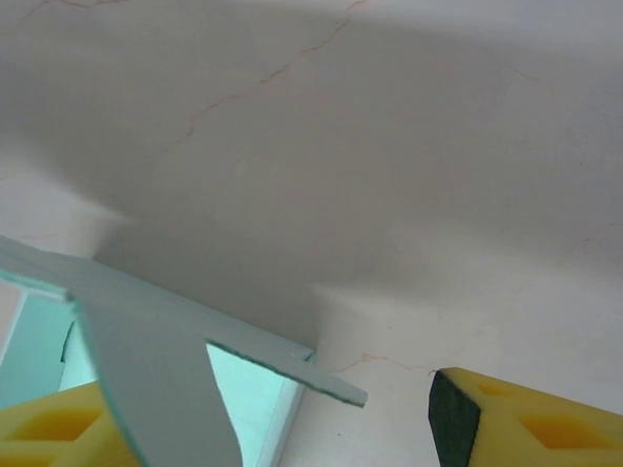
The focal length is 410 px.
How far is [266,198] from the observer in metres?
0.231

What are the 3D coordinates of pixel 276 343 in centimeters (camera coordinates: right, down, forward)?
(-1.8, 5.8, 21.6)

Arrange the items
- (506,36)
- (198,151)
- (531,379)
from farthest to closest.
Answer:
(198,151), (506,36), (531,379)

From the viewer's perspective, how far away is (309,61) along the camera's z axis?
9.24 inches

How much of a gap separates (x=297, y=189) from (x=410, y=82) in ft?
0.270

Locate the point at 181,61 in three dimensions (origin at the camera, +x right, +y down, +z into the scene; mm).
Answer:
(-81, -107, 254)

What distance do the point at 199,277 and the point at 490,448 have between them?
19.1cm

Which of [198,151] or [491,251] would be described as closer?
[491,251]

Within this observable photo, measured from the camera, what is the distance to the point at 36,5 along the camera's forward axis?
0.286 m

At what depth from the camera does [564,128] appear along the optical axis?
0.201 m

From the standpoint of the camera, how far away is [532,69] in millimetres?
208

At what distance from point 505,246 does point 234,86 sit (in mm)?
173

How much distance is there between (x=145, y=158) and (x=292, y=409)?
0.170 m

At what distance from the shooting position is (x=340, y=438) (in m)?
0.206

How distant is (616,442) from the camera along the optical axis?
2.41 inches

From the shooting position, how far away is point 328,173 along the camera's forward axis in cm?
22.4

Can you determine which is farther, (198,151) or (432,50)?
(198,151)

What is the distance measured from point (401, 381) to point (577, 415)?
141 mm

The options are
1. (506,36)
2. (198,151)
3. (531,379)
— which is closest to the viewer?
(531,379)

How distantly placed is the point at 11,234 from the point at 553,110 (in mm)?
330

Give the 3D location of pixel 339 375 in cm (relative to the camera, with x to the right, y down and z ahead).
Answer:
(1.4, 7.2, 21.0)

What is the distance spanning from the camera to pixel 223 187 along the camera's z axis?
0.237 metres

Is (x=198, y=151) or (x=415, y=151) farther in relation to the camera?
(x=198, y=151)
